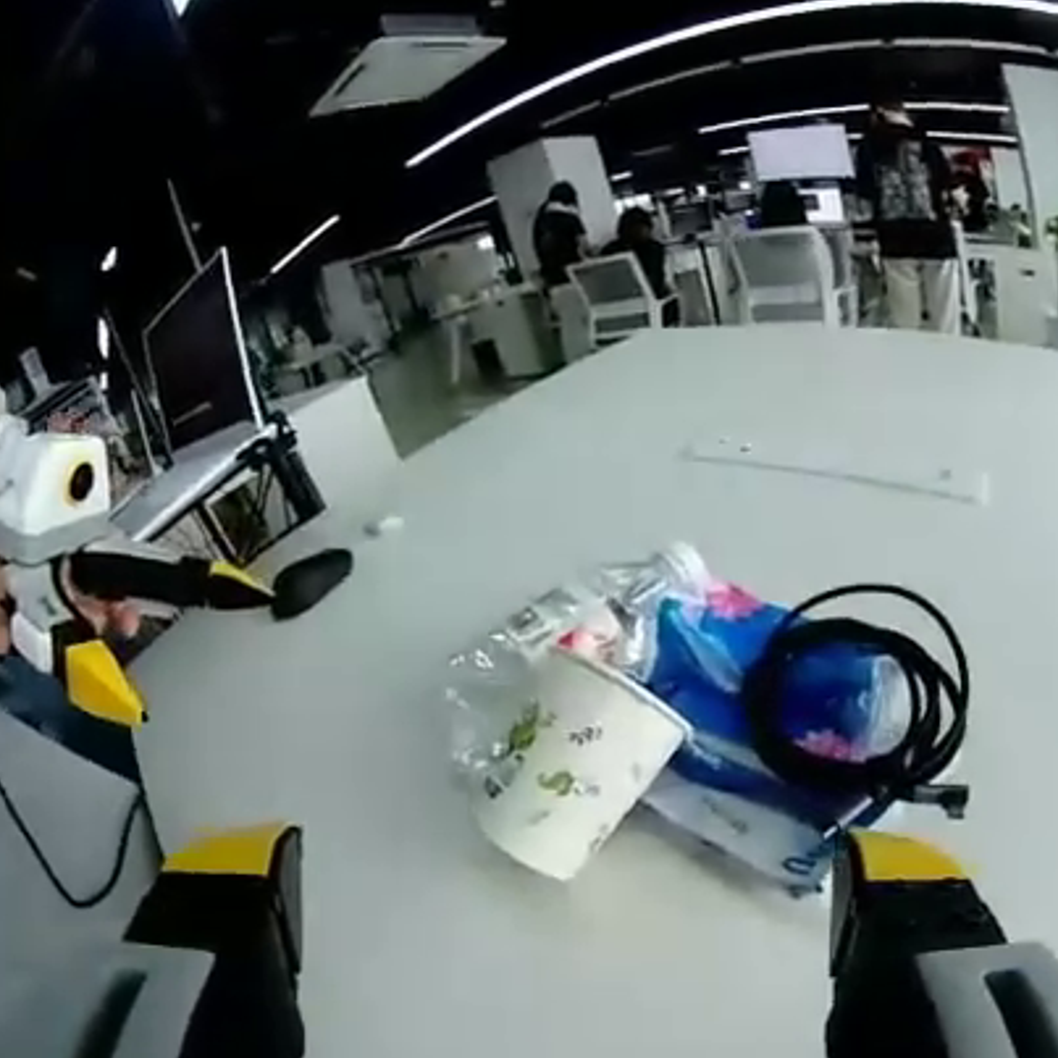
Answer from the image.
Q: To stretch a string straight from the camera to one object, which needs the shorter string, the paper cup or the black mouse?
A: The paper cup
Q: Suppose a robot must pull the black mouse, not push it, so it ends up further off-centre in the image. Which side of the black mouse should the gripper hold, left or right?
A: Left
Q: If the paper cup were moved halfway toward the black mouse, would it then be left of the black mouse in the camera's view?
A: No
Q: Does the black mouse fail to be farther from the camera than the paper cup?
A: No
